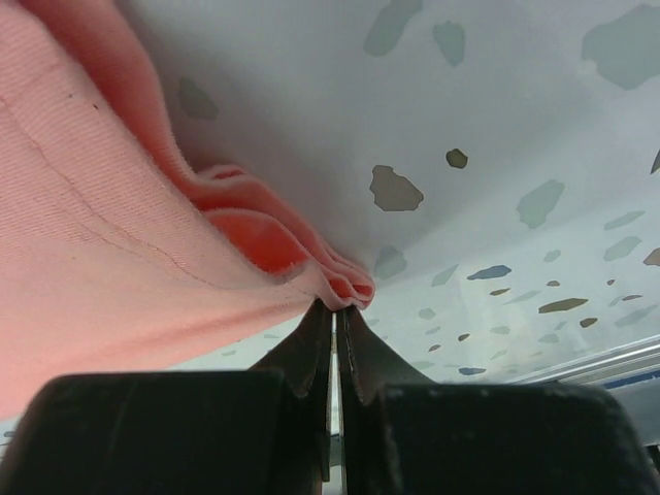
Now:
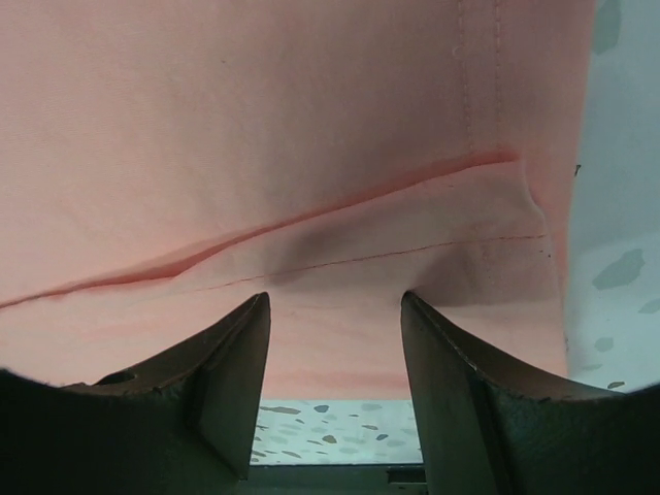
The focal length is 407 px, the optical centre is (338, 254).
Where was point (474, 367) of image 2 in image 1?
on the gripper
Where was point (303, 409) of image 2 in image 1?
hidden
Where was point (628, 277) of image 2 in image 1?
[400, 266]
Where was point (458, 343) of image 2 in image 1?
on the gripper
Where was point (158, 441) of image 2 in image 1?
on the gripper
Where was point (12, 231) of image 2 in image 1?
out of view
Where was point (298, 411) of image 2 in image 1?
hidden
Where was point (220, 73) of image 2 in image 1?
out of view
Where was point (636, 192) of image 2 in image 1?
[346, 207]
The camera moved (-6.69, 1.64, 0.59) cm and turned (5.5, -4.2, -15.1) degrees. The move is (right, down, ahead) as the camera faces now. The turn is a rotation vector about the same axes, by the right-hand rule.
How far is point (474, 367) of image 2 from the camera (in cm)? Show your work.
In image 1: it moves with the camera, so can't triangulate
Depth ≈ 8.0 cm
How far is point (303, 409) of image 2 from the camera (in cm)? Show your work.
In image 1: hidden, so can't triangulate
Depth ≈ 27.4 cm
